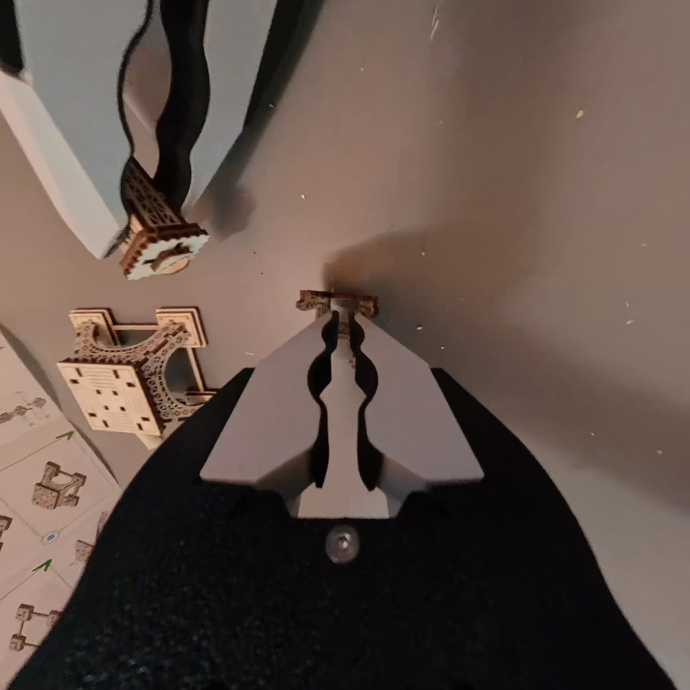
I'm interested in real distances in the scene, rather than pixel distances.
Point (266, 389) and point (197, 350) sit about 123 mm from each other.
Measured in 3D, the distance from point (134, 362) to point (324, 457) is 131 mm.
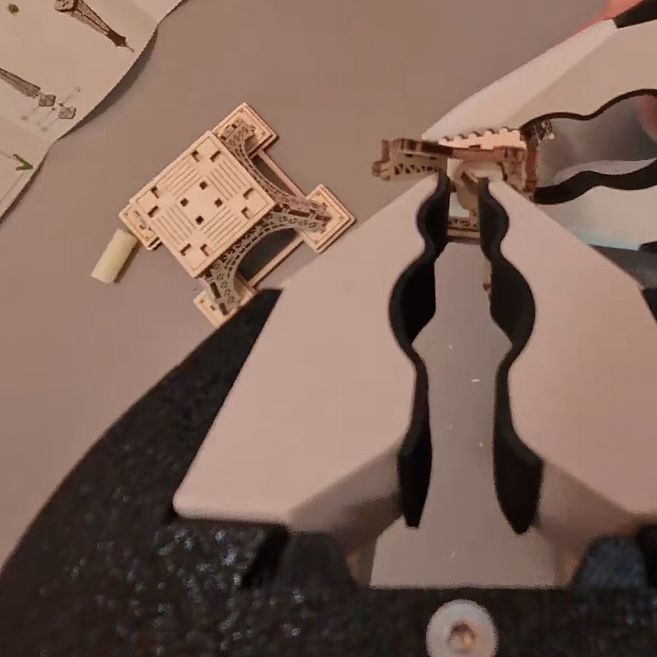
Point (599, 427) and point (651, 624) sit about 25 mm from each other.
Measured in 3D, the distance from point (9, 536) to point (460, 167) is 285 mm.
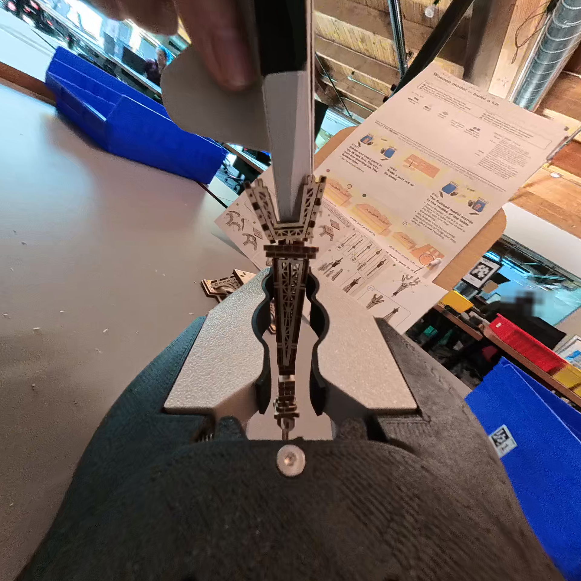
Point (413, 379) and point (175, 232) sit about 360 mm from each other.
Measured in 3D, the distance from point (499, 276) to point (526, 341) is 4138 mm.
